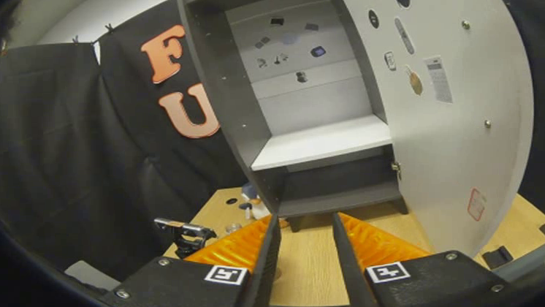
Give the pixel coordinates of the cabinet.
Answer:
[227,79]

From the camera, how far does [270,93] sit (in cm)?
82.0

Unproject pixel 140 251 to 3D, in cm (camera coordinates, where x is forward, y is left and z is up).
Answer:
(106.8, 76.2, -64.9)

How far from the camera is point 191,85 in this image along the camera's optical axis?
34.79 inches

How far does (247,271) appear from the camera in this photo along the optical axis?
0.08 m

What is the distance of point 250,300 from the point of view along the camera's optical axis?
0.07 meters

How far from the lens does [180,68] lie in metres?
0.86

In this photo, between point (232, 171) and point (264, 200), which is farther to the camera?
point (232, 171)

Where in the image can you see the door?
[454,100]

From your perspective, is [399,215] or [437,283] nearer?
[437,283]

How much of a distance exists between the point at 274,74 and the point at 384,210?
640mm

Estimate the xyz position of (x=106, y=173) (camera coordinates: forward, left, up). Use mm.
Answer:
(886, 779, -131)

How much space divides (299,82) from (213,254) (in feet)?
2.55

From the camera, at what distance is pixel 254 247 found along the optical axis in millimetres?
110

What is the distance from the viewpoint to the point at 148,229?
3.364 feet

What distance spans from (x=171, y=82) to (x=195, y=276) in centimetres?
98.3

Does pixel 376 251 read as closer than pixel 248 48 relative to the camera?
Yes

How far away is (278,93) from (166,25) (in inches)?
24.90

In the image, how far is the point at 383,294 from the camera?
0.187 ft

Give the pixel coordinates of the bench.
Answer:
[307, 262]
